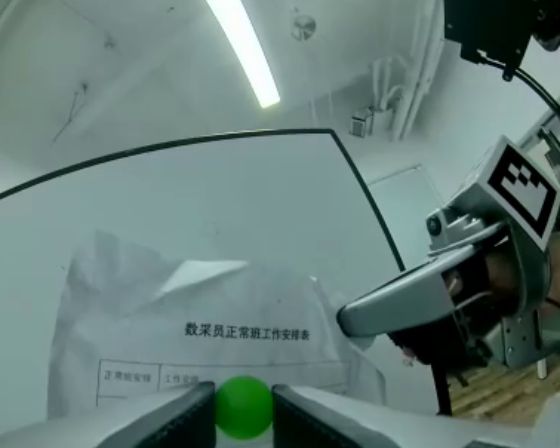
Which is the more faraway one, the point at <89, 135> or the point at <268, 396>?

The point at <89, 135>

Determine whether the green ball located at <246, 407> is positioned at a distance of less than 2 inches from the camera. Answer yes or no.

No

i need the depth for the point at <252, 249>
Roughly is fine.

18 inches

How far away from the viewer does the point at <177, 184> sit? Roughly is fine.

18 inches

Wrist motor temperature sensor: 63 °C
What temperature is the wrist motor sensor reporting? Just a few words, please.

63 °C

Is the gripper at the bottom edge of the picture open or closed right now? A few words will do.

Closed around something

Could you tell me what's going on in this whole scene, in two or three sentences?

The camera looks up past a gripper holding a green ball toward a large white panel with a dark edge. A wrinkled sheet of paper with a printed Chinese heading and a table is in front of the panel, and a second gripper-like device with a black-and-white square marker reaches in from the right. Above are a white ceiling with a bright strip light and some pipes.

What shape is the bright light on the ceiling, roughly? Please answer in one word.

Rectangular

